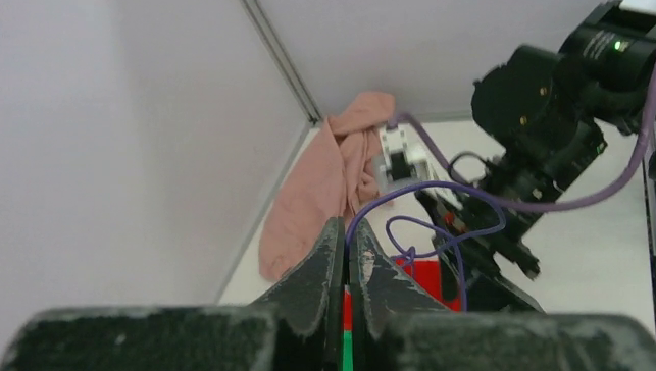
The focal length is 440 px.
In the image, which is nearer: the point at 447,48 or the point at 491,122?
the point at 491,122

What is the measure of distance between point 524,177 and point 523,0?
1.859ft

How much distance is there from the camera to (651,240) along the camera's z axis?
0.603 meters

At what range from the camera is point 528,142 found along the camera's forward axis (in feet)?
0.972

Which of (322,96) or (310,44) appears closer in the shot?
(310,44)

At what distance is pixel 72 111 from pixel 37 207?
0.476 feet

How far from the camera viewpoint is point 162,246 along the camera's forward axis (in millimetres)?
793

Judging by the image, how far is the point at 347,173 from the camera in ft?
2.896

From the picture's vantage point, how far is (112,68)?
0.710 metres

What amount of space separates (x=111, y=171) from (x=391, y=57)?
0.590 m

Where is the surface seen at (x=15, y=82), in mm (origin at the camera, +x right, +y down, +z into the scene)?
(-411, -137, 597)

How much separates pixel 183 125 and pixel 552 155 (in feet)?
2.223

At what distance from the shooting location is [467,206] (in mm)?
338

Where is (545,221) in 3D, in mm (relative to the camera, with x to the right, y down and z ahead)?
(349, 58, 688)

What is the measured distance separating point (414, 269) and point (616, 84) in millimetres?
415

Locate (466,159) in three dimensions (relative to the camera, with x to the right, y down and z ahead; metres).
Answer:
(0.270, -0.051, 0.839)

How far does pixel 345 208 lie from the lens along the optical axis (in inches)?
32.74

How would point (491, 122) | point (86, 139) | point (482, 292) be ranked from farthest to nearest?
1. point (86, 139)
2. point (482, 292)
3. point (491, 122)

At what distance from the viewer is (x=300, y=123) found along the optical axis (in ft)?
3.728

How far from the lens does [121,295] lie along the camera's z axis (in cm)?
73.0

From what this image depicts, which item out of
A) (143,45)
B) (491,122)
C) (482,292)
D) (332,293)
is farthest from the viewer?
(143,45)

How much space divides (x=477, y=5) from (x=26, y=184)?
2.557ft

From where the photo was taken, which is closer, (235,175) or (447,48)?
(447,48)
